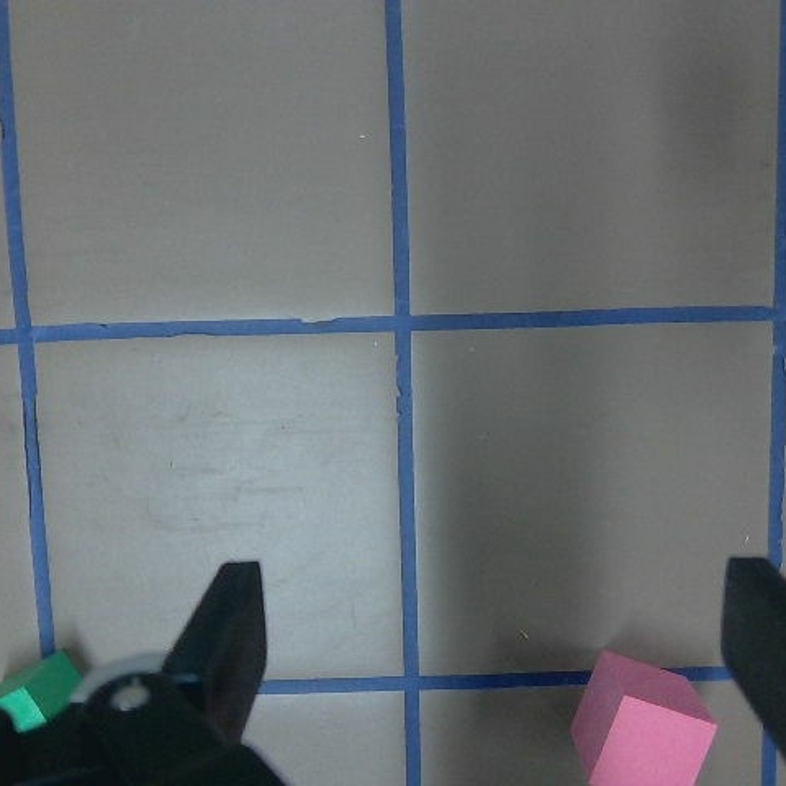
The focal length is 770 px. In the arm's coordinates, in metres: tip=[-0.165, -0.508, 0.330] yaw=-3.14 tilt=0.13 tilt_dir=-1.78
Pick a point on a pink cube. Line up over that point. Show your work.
Pink cube: at (644, 727)
Where the gripper would land: (454, 410)
Gap right in the picture ~ 0.107 m
Gap up in the picture ~ -0.181 m
Picture right, in the arm's axes = (cos(yaw), sin(yaw)) = (cos(-3.14), sin(-3.14)) = (-1.000, -0.002)
Picture up, in the arm's axes = (-sin(yaw), cos(yaw)) = (0.002, -1.000)
Move = gap right * picture right + gap up * picture up = 0.107 * (-1.000, -0.002) + (-0.181) * (0.002, -1.000) = (-0.107, 0.181) m
New position = tip + move = (-0.165, -0.508) + (-0.107, 0.181) = (-0.272, -0.327) m
Length of the move = sqrt((-0.107)**2 + 0.181**2) = 0.210 m
Lined up before moving (within 0.02 m)? 0.210 >= 0.02, so no
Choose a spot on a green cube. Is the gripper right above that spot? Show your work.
Green cube: at (36, 691)
Where the gripper would land: (454, 410)
Gap right in the picture ~ -0.253 m
Gap up in the picture ~ -0.162 m
Picture right, in the arm's axes = (cos(yaw), sin(yaw)) = (cos(-3.14), sin(-3.14)) = (-1.000, -0.002)
Picture up, in the arm's axes = (-sin(yaw), cos(yaw)) = (0.002, -1.000)
Move = gap right * picture right + gap up * picture up = -0.253 * (-1.000, -0.002) + (-0.162) * (0.002, -1.000) = (0.253, 0.163) m
New position = tip + move = (-0.165, -0.508) + (0.253, 0.163) = (0.088, -0.345) m
Length of the move = sqrt(0.253**2 + 0.163**2) = 0.301 m
Lined up (within 0.02 m)? 0.301 >= 0.02, so no
